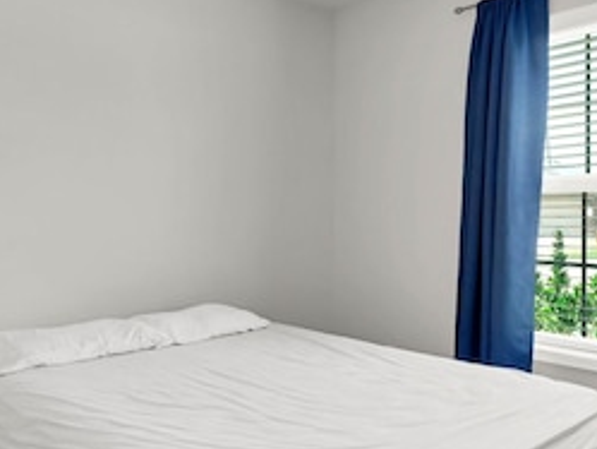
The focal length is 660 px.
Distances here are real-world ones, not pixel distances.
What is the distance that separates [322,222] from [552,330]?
57.3 inches

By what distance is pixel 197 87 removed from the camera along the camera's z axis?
3.53 metres

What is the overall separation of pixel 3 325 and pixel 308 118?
2139 millimetres

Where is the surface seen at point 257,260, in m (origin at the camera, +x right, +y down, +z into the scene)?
(-0.25, 0.21, 3.84)

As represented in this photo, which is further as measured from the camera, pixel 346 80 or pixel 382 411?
pixel 346 80

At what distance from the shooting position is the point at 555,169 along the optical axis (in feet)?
10.9

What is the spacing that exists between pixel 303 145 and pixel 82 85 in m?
1.45

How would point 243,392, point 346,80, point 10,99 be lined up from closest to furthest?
point 243,392
point 10,99
point 346,80

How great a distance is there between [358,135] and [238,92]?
798 mm

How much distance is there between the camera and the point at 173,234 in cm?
345

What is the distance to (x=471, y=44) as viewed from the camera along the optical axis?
3.42m

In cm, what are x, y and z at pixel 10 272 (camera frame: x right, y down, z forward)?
(-128, 21, 285)

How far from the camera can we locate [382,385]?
7.95 ft

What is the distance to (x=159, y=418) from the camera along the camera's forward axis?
199cm

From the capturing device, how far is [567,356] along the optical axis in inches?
122

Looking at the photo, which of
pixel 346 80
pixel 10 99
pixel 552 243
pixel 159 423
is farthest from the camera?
pixel 346 80

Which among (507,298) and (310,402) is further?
(507,298)

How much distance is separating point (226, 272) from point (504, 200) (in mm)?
1508

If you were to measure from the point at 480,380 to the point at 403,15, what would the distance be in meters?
2.21

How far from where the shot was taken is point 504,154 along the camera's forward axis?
3207 mm

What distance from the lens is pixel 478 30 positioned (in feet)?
11.0

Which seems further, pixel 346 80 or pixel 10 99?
pixel 346 80

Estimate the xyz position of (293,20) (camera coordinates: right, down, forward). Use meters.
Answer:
(-0.05, -1.24, 4.00)
